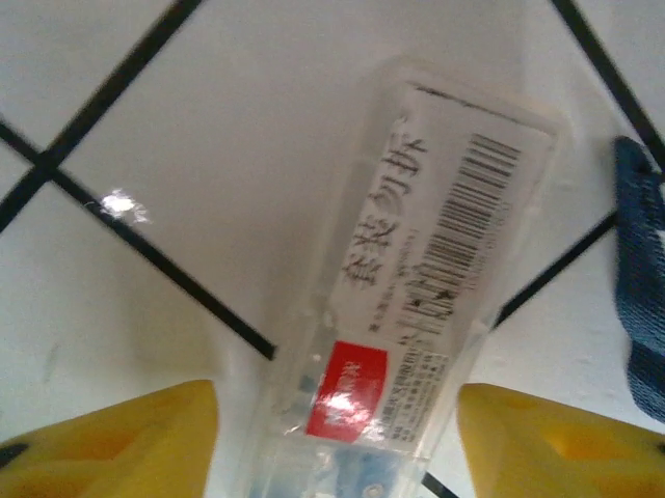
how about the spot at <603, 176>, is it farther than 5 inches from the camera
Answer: No
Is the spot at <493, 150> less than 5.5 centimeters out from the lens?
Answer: No
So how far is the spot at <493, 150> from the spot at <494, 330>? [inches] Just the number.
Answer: 1.8
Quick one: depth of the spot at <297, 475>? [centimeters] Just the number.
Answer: 11.4
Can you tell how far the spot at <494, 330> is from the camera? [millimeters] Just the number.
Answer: 106
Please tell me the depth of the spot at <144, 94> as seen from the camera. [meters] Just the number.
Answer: 0.083
